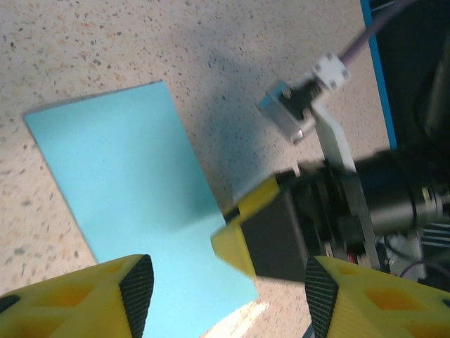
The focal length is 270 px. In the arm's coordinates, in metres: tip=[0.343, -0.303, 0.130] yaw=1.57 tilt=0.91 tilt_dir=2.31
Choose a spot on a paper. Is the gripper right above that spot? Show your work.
Paper: pixel (126, 197)
Going straight down, the gripper lands at: (106, 231)
Offset right in the picture ≈ 0.013 m
Offset up in the picture ≈ 0.023 m
Picture right, in the arm's axes = (cos(yaw), sin(yaw)) = (cos(1.57), sin(1.57)) = (0.001, 1.000)
Picture up, in the arm's axes = (-sin(yaw), cos(yaw)) = (-1.000, 0.001)
Move = offset right × picture right + offset up × picture up = 0.013 × (0.001, 1.000) + 0.023 × (-1.000, 0.001) = (-0.023, 0.013) m
Target = tip + move = (0.343, -0.303) + (-0.023, 0.013) = (0.320, -0.290) m
Length of the move = √((-0.023)² + 0.013²) = 0.026 m
Lined up (within 0.02 m)? 0.026 ≥ 0.02, so no
